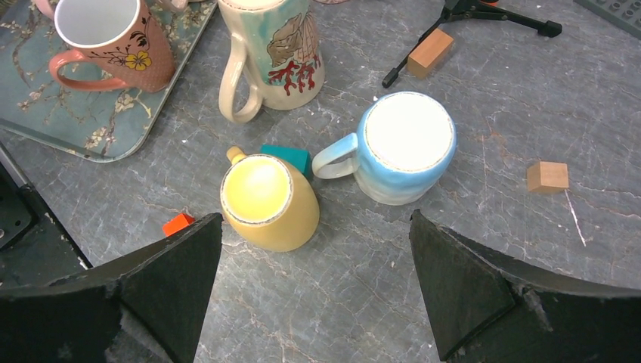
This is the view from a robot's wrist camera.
If a scanner read the photo column by column starting from the right, which would it reach first: the yellow mug @ column 267, row 197 or the pink mug @ column 123, row 45? -> the yellow mug
In the horizontal range covered by the yellow mug @ column 267, row 197 and the pink mug @ column 123, row 45, is the pink mug @ column 123, row 45 at the left or right end? -> left
